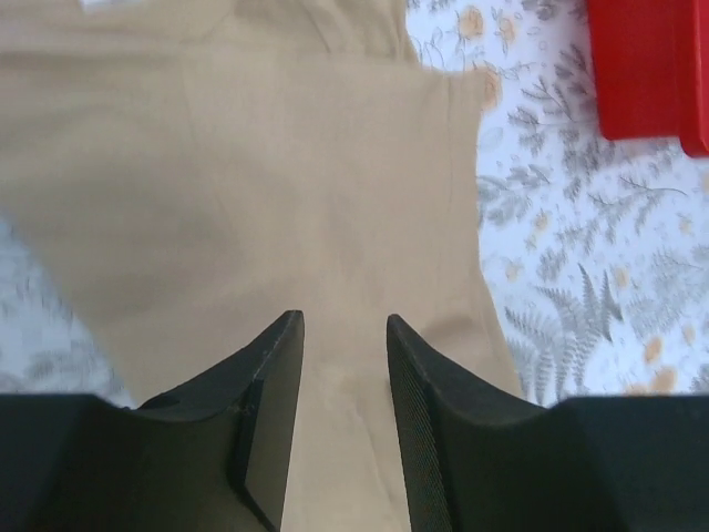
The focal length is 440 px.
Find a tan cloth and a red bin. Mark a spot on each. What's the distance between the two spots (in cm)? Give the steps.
Tan cloth: pixel (219, 165), depth: about 22.6 cm
Red bin: pixel (648, 43), depth: about 25.2 cm
Difference in the image plane: about 25.6 cm
Depth difference = 25.2 - 22.6 = 2.6 cm
Total distance = sqrt(difference in the image plane^2 + depth difference^2) = sqrt(25.6^2 + 2.6^2) = 25.7 cm
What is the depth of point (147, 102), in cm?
21.0
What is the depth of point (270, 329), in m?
0.125
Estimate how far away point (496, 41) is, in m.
0.271
